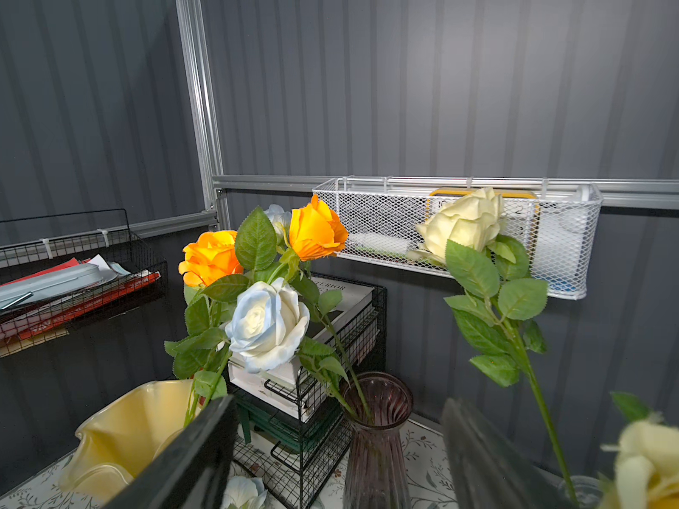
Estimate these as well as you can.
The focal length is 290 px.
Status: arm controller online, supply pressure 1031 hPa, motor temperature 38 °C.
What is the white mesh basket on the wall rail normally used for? Holding small items
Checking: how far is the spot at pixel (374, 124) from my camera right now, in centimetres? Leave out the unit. 52.7
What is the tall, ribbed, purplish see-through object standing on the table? It is a glass vase.
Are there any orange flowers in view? Yes, there are orange flowers in view.
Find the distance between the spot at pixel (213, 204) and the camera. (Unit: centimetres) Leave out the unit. 80.0
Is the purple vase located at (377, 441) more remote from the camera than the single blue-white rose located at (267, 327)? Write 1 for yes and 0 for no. 1
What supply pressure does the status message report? 1031 hPa
